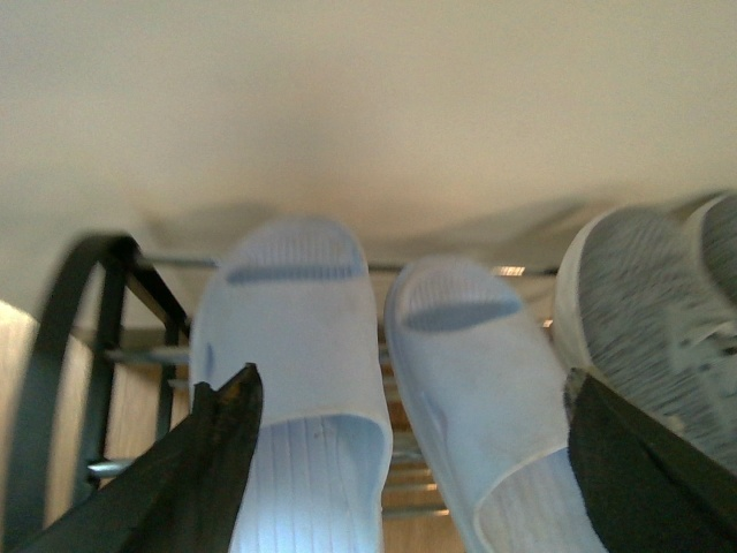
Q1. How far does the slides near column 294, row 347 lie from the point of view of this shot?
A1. 8.1 inches.

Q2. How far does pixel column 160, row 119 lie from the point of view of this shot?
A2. 8.8 inches.

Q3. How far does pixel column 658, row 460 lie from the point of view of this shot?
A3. 2.8 inches.

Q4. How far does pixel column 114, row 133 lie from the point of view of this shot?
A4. 9.0 inches.

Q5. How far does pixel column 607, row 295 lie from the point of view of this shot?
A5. 10.8 inches.

